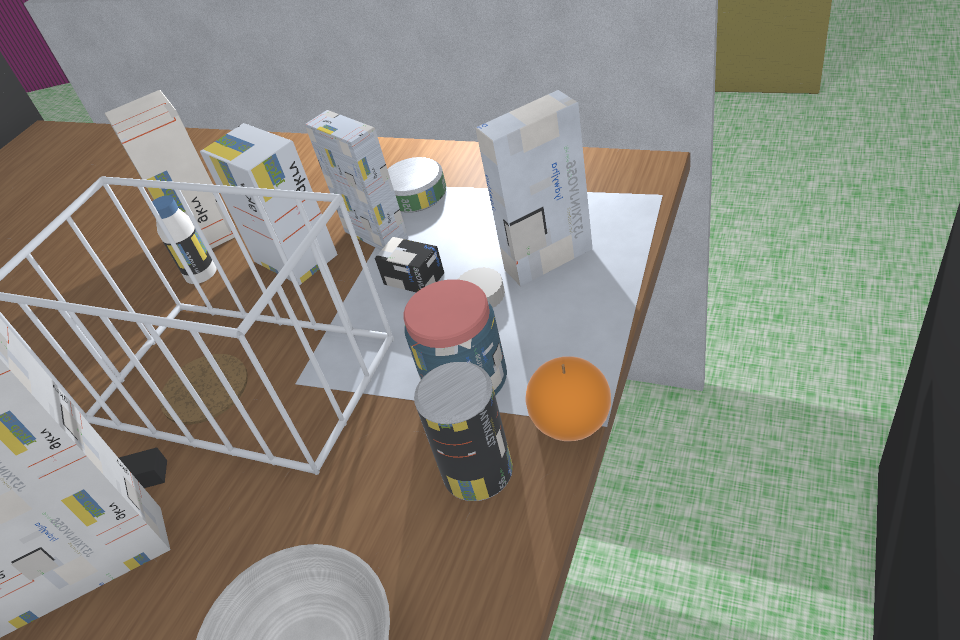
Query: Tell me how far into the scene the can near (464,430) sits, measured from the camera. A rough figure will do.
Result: 63 cm
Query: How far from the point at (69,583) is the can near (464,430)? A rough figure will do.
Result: 38 cm
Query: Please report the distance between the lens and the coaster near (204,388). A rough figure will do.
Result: 87 cm
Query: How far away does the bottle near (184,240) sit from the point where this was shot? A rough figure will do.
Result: 97 cm
